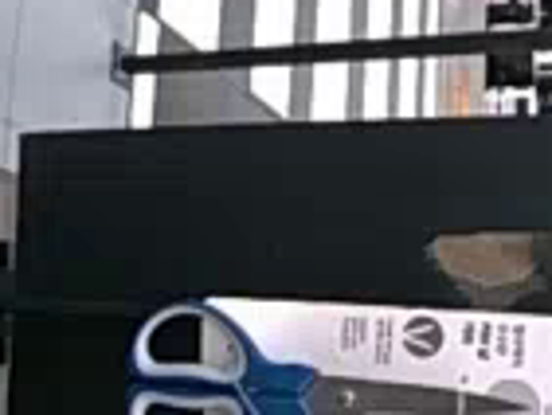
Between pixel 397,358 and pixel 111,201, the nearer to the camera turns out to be pixel 397,358.
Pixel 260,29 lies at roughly 280 cm from the camera.
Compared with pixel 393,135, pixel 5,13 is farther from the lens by 131 cm.
